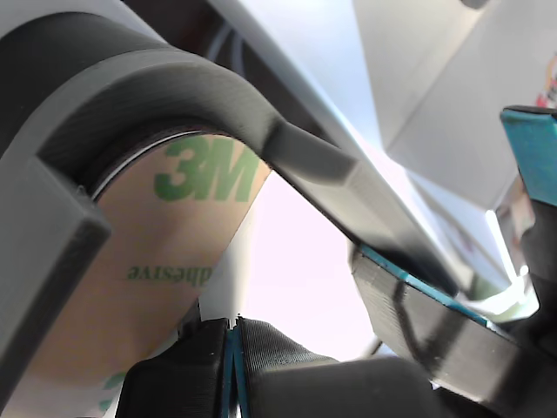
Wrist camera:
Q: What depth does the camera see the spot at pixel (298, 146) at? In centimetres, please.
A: 12.6 centimetres
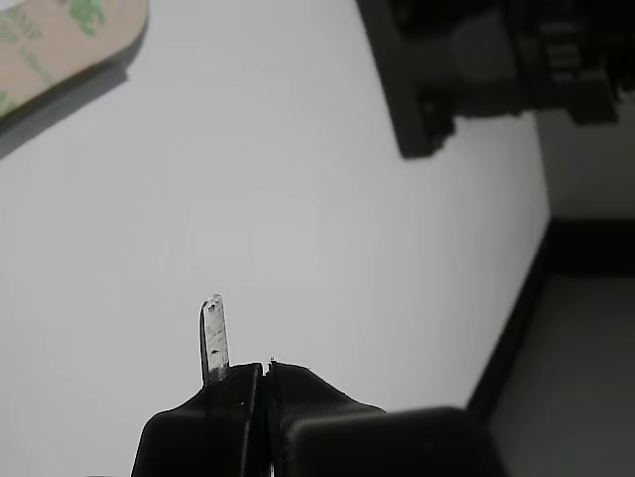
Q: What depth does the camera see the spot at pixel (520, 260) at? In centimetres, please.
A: 70.1 centimetres
